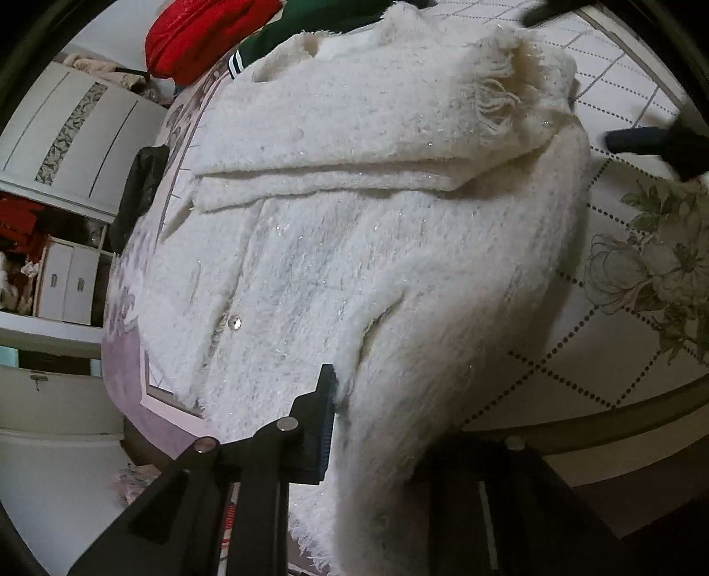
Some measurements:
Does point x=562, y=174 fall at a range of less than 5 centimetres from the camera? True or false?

false

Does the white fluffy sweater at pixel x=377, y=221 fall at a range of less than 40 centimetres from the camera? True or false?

true

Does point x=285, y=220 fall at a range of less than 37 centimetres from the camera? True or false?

true

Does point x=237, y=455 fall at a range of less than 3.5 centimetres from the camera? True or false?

false

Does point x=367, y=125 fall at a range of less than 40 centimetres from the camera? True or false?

true

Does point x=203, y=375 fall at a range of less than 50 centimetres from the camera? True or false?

true

